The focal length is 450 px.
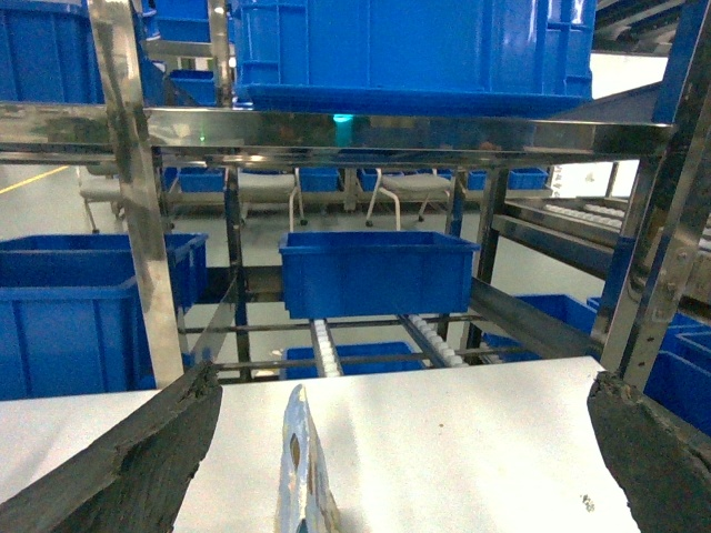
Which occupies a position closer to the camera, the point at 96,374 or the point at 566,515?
the point at 566,515

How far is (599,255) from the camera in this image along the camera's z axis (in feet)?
2.868

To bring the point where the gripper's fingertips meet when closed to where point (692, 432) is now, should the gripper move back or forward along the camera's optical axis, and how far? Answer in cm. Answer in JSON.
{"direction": "back", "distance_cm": 2.1}

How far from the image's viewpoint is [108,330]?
622mm

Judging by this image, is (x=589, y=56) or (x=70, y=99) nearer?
(x=589, y=56)

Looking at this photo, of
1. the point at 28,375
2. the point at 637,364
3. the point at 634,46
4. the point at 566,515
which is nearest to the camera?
the point at 566,515

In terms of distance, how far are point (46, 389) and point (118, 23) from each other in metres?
0.505

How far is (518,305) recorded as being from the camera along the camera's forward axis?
1.030 meters

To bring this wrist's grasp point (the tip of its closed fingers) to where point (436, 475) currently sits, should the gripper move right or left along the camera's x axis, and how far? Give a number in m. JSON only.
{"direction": "right", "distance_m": 0.067}

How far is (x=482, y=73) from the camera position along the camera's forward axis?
503mm

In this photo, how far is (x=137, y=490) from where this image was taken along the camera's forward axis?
72mm

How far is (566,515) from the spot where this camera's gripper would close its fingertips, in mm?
440

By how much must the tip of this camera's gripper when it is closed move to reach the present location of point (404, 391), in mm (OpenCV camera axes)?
(45, 133, 503)

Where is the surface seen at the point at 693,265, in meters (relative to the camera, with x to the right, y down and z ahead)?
(0.512, -0.017, 0.690)

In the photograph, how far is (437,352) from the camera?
0.882 m

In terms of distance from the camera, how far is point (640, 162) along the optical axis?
2.029 ft

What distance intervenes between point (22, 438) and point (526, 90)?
2.315 feet

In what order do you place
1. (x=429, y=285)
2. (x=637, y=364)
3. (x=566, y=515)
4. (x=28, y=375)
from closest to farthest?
(x=566, y=515) < (x=28, y=375) < (x=637, y=364) < (x=429, y=285)

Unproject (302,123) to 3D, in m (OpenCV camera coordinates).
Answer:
(-0.067, -0.165, 0.479)

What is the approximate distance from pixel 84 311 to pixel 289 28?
1.509 feet

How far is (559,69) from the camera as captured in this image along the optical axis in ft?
1.695

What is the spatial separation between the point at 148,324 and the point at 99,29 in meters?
0.322

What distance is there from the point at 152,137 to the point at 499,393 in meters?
0.532

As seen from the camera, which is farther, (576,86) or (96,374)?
(96,374)

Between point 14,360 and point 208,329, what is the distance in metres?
0.296

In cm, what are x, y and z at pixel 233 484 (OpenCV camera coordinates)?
(-13.5, 21.4, 45.5)

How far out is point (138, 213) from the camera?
1.628ft
